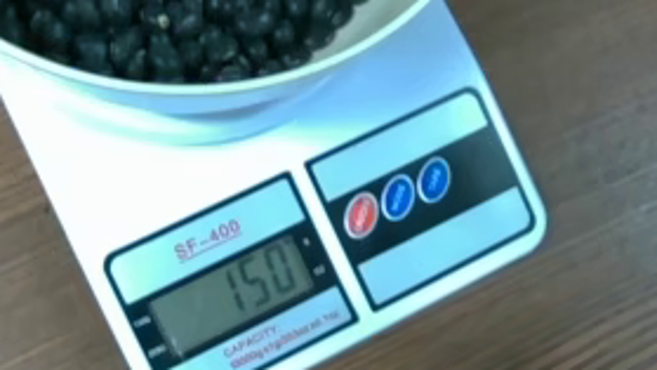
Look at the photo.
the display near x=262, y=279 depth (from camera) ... 25.4 cm
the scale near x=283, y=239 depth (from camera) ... 25.6 cm
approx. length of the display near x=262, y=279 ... 5.2 cm
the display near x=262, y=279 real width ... 1.9 cm
